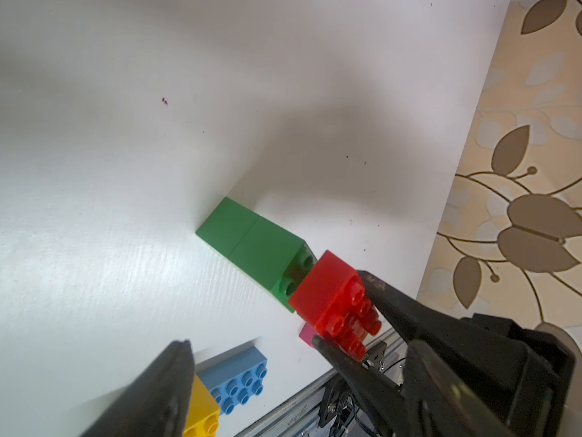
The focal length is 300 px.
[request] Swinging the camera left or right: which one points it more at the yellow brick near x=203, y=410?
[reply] Left.
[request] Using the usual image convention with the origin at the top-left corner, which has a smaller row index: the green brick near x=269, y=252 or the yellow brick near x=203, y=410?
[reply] The green brick.
